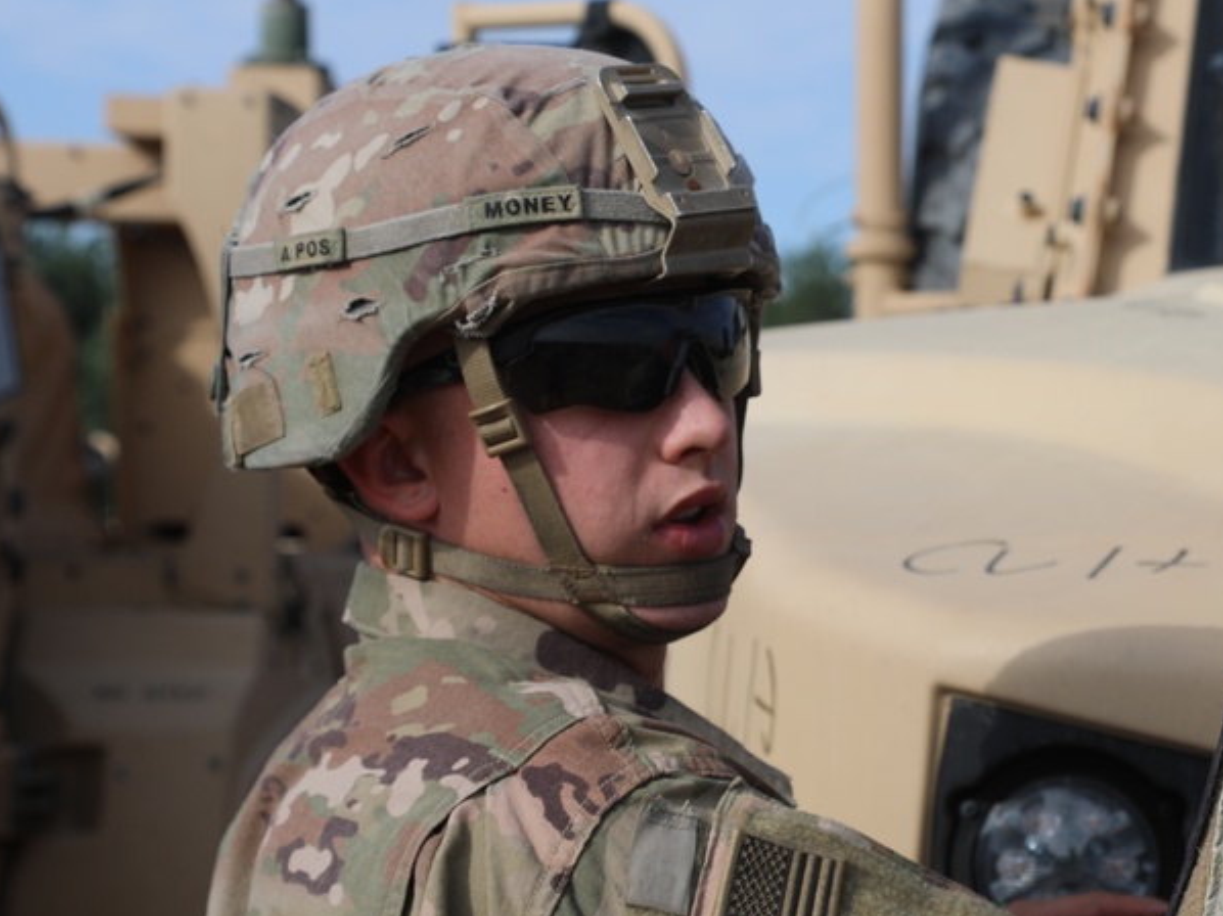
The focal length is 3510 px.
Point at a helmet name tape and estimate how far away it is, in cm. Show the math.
Location: (440, 227)
Edges: (232, 260), (637, 195)
Size in the image = √((637 - 232)² + (260 - 195)²) = 410 px
Actual size ≈ 17.8 cm
Distance from the camera = focal length × actual size / size in the image = 3510 × 17.8 / 410 = 152.4 cm
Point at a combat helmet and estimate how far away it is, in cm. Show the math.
Location: (471, 264)
Edges: (238, 469), (688, 93)
Size in the image = √((688 - 238)² + (469 - 93)²) = 586 px
Actual size ≈ 25.8 cm
Distance from the camera = focal length × actual size / size in the image = 3510 × 25.8 / 586 = 154.5 cm
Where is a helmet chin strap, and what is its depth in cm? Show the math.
Location: (555, 534)
Edges: (457, 354), (702, 628)
Size in the image = √((702 - 457)² + (628 - 354)²) = 368 px
Actual size ≈ 16.1 cm
Distance from the camera = focal length × actual size / size in the image = 3510 × 16.1 / 368 = 153.6 cm
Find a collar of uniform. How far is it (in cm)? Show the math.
Location: (532, 655)
Edges: (352, 581), (786, 777)
Size in the image = √((786 - 352)² + (777 - 581)²) = 476 px
Actual size ≈ 20.9 cm
Distance from the camera = focal length × actual size / size in the image = 3510 × 20.9 / 476 = 154.1 cm
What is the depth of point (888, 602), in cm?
172.4
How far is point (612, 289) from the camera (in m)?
1.545
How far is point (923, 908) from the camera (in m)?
1.423
